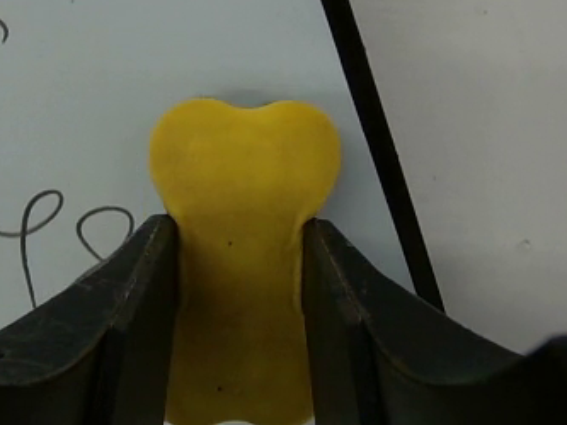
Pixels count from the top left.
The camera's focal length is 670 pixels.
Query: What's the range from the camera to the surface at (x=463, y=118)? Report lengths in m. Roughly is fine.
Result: 0.23 meters
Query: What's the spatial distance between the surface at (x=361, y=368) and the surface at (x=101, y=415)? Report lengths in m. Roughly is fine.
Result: 0.03 meters
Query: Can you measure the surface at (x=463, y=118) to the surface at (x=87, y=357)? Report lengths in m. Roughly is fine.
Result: 0.18 meters
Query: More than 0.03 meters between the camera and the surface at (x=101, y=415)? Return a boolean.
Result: True
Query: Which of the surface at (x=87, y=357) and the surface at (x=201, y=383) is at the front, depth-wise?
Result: The surface at (x=87, y=357)
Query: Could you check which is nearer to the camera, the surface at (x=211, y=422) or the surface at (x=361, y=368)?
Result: The surface at (x=361, y=368)
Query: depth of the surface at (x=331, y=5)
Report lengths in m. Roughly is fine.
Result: 0.16 meters
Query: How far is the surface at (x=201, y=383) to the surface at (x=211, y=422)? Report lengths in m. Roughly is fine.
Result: 0.01 meters
